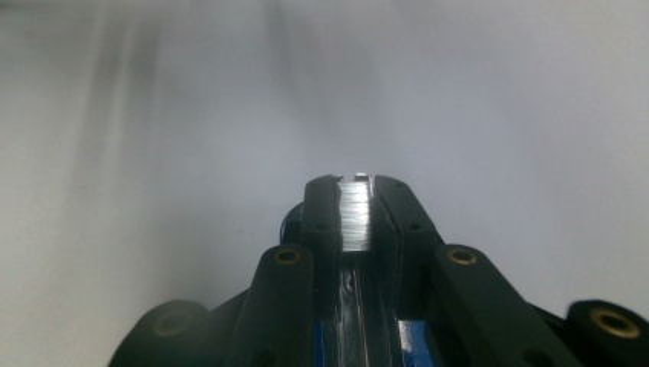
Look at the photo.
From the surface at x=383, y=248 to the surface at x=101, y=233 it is 13.5 centimetres.
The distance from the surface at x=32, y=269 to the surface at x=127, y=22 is 17.1 centimetres.
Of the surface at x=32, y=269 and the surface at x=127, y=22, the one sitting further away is the surface at x=127, y=22.
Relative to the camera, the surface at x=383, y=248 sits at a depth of 8.3 centimetres.
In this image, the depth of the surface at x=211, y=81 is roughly 19.5 centimetres.
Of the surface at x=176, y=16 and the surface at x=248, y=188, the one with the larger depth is the surface at x=176, y=16.
